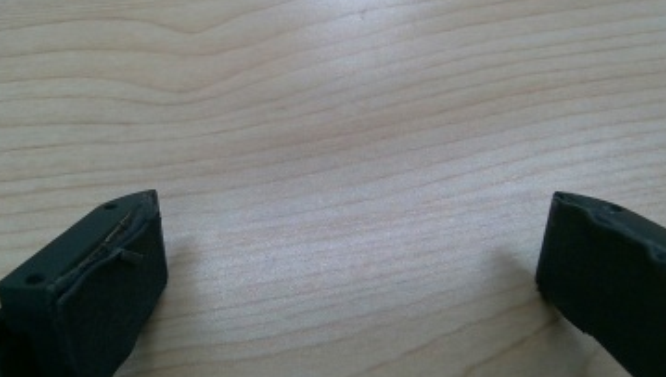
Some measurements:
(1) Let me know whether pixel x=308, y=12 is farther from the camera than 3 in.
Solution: Yep
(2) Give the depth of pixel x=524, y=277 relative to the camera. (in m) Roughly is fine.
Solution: 0.10 m
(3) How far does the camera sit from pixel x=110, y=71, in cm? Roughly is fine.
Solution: 12 cm
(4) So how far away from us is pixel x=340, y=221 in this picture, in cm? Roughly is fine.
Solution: 10 cm
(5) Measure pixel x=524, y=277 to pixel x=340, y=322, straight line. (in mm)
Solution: 46 mm
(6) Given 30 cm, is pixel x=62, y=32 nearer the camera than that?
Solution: Yep
